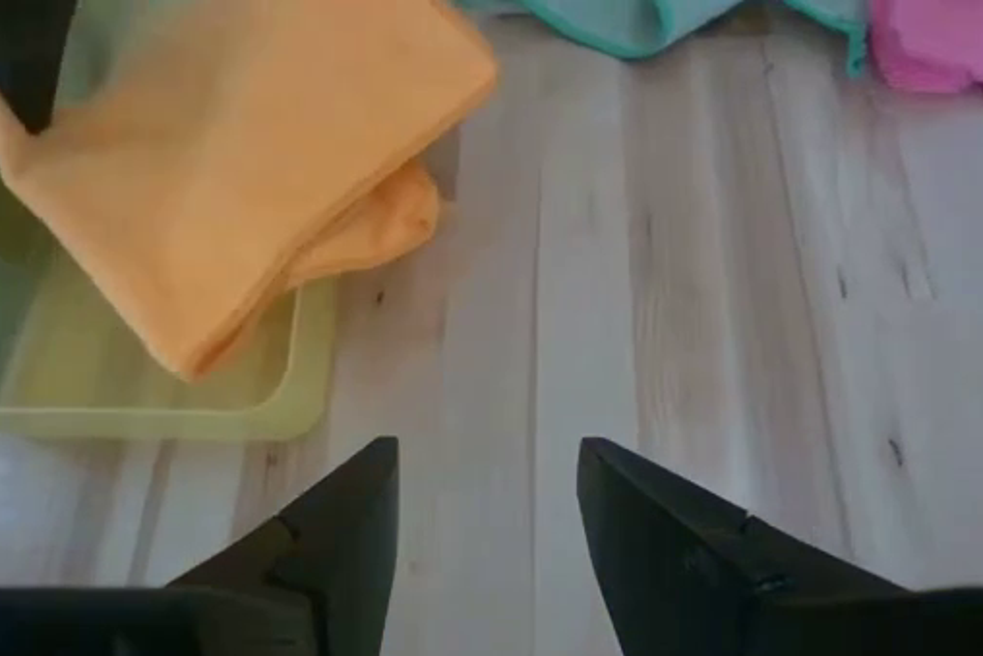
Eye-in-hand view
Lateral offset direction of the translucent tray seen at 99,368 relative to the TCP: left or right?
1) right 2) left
2

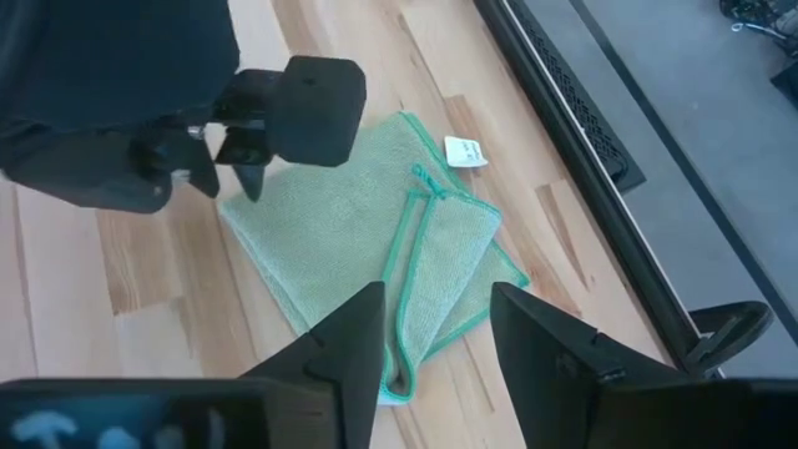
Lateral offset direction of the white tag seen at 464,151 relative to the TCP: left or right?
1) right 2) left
1

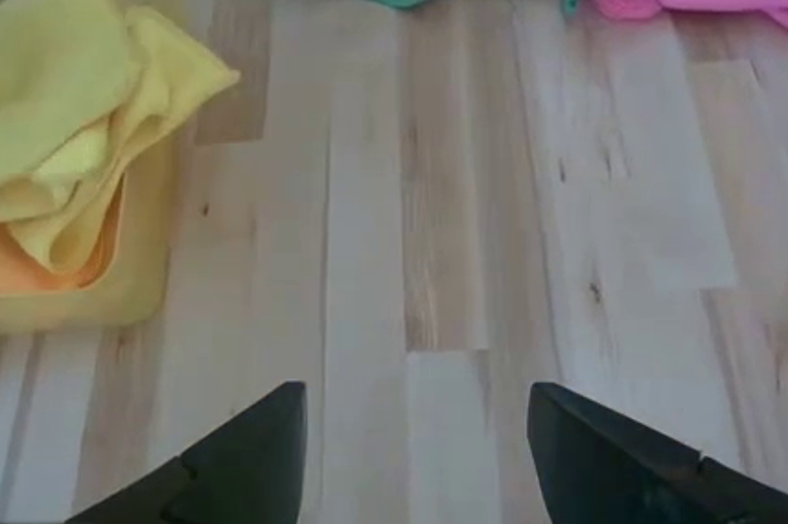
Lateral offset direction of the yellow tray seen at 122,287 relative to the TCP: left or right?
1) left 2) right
1

